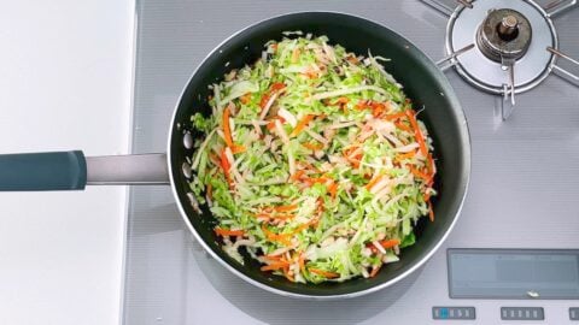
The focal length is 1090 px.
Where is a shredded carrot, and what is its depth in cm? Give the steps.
Location: (417, 133)
Edge pixels: (408, 110), (426, 157)
Apparent span = sqrt((426 - 408)^2 + (157 - 110)^2) = 50 px
Actual span ≈ 4.5 cm
Distance = focal length * actual span / apparent span = 1090 * 4.5 / 50 = 98.1 cm
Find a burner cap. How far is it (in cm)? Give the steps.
Location: (504, 35)
Edge pixels: (481, 51), (526, 19)
Apparent span = sqrt((526 - 481)^2 + (51 - 19)^2) = 55 px
Actual span ≈ 5.0 cm
Distance = focal length * actual span / apparent span = 1090 * 5.0 / 55 = 99.1 cm
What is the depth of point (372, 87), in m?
0.96
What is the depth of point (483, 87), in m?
1.00
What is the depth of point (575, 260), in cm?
97.5
